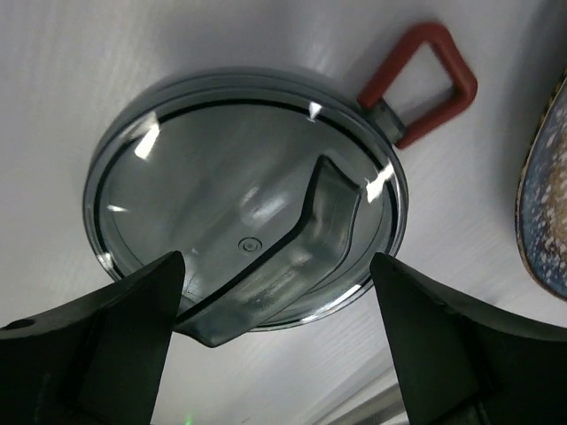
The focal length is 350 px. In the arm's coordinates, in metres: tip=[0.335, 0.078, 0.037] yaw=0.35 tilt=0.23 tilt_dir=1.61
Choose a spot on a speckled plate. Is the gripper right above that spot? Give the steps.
Speckled plate: pixel (542, 192)
Spot straight below the gripper: (280, 260)
Gap right in the image ≈ 0.114 m
Gap up in the image ≈ 0.027 m
Image right, in the arm's axes = (cos(yaw), sin(yaw)) = (cos(0.35), sin(0.35)) = (0.939, 0.343)
Image up, in the arm's axes = (-sin(yaw), cos(yaw)) = (-0.343, 0.939)
Move = gap right × image right + gap up × image up = 0.114 × (0.939, 0.343) + 0.027 × (-0.343, 0.939) = (0.098, 0.064) m
Target = tip + move = (0.335, 0.078) + (0.098, 0.064) = (0.433, 0.142) m
Distance to move = √(0.098² + 0.064²) = 0.117 m
Lined up (within 0.02 m)? 0.117 ≥ 0.02, so no
